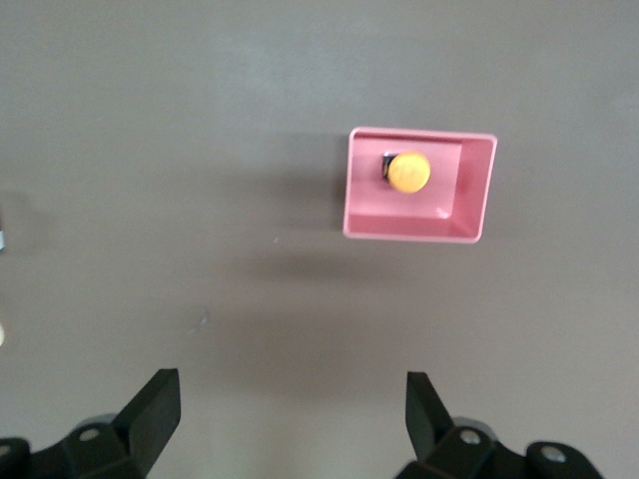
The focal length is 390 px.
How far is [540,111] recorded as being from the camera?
1.428 feet

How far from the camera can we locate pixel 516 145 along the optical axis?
0.446 metres

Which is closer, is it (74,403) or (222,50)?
(222,50)

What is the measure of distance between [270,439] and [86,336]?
0.947 ft

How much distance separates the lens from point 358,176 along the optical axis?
450mm

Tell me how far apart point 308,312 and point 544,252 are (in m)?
0.309

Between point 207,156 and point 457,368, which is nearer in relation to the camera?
point 207,156

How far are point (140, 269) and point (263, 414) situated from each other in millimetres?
261

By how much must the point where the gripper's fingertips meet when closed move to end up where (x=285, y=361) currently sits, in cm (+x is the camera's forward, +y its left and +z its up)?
(35.5, 3.9, -10.3)

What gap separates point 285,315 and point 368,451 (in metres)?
0.252

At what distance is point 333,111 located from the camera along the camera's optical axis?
1.410 feet

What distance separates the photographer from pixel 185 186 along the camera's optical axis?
44.9cm

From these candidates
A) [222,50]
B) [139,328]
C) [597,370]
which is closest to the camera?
[222,50]

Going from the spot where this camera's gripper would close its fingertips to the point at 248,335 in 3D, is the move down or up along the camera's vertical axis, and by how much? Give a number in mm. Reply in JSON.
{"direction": "down", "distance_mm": 64}

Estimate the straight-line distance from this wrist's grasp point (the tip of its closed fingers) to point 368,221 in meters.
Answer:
0.301

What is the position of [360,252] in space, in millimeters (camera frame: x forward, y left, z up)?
(478, -48, -15)

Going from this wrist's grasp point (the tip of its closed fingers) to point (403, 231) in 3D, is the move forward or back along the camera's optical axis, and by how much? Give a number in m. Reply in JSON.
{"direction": "forward", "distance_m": 0.262}

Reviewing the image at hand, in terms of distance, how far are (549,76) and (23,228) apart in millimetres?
634

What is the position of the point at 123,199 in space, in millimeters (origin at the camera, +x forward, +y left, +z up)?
(451, 233, 49)

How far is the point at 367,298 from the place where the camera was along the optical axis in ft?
1.627

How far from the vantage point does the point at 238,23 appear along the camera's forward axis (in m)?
0.402

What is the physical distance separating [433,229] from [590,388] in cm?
35.7

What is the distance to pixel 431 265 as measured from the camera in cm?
48.6

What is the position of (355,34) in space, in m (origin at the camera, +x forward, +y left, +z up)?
(0.408, -0.036, 0.220)

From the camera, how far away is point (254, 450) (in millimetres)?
560

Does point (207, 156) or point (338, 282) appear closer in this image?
point (207, 156)

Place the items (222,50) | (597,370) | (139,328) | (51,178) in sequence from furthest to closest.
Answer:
(597,370), (139,328), (51,178), (222,50)
